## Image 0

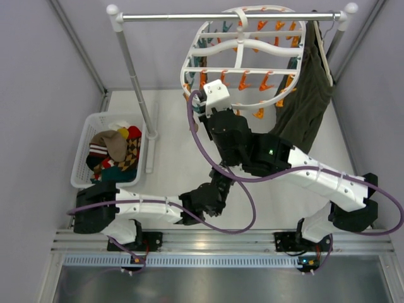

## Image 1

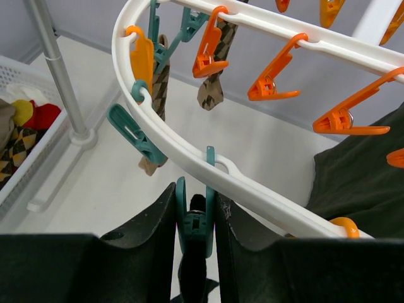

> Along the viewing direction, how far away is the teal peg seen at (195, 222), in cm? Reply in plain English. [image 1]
That's 12.4 centimeters.
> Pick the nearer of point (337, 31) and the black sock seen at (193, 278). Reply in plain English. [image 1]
That's the black sock seen at (193, 278).
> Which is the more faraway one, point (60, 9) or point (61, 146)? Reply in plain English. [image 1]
I think point (60, 9).
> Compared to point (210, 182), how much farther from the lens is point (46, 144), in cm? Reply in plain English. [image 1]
It's 34.9 centimeters deeper.
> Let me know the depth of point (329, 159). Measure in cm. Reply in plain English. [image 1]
59.5 centimeters or so.
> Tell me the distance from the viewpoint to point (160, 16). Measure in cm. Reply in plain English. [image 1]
62.1 centimeters.
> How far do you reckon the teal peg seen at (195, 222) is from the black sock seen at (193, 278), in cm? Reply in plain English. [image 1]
Best guess: 2.7 centimeters.
